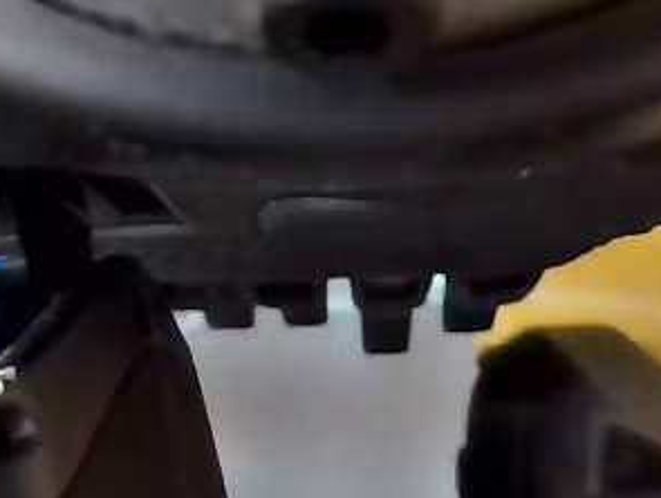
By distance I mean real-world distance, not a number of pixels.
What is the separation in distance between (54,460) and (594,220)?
0.059 meters

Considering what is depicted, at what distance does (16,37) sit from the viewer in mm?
46

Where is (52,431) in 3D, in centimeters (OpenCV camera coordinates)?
(-2.1, 1.4, 4.8)

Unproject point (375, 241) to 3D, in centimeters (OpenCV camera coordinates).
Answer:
(0.5, -0.1, 7.9)

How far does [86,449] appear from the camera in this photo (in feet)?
0.167

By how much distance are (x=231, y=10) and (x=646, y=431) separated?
5.0 centimetres

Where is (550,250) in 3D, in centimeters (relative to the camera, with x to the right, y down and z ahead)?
(2.5, 0.1, 8.1)

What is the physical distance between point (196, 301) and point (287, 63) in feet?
0.139

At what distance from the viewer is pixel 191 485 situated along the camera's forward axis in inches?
2.43

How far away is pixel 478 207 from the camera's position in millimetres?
75

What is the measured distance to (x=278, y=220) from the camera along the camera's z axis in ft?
0.233

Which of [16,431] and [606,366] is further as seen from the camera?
[606,366]

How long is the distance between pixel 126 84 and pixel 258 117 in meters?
0.012

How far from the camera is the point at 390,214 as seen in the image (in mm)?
75

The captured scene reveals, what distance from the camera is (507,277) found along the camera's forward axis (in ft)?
0.302

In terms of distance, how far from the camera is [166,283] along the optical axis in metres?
0.073

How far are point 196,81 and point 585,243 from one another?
0.161 ft

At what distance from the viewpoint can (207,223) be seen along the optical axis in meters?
0.067
